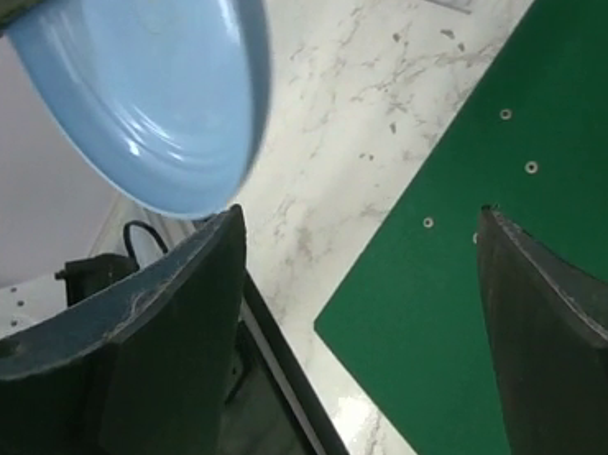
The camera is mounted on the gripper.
What lateral offset do the fingertips have to make up to be aligned with the blue plate at (x=147, y=56)?
A. 0.095 m left
B. 0.095 m right

A

How much farther forward along the approach axis is the blue plate at (x=147, y=56) than the fingertips?
A. 0.131 m
B. 0.062 m
C. 0.276 m

A

